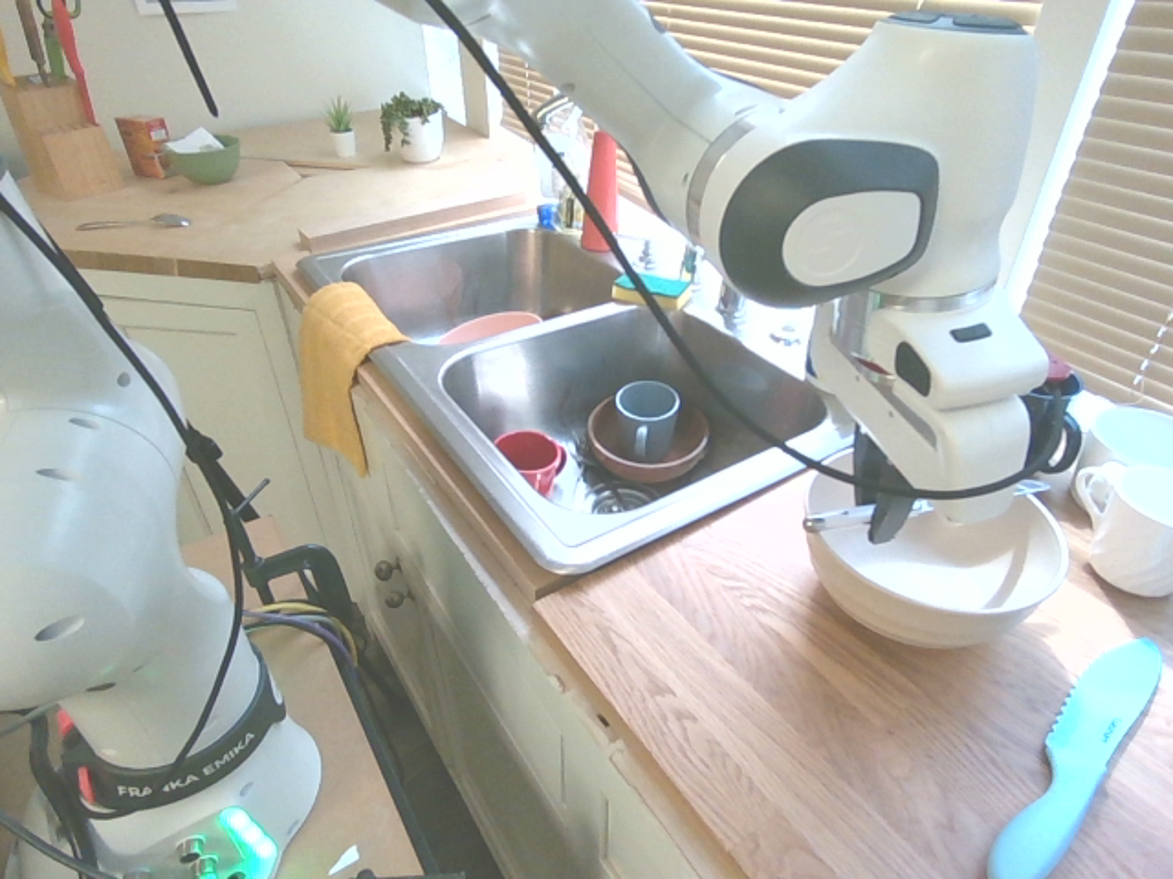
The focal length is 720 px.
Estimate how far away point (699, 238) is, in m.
0.383
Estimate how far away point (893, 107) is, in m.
0.333
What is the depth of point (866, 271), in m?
0.354
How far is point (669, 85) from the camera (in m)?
0.408
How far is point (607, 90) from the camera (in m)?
0.397
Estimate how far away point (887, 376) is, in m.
0.442
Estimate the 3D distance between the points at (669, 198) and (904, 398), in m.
0.189
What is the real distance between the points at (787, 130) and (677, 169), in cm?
7.8
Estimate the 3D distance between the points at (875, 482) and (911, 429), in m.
0.109
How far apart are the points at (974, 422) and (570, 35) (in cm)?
29.4
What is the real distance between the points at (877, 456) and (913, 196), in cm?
23.2
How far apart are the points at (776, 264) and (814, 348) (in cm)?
22.6
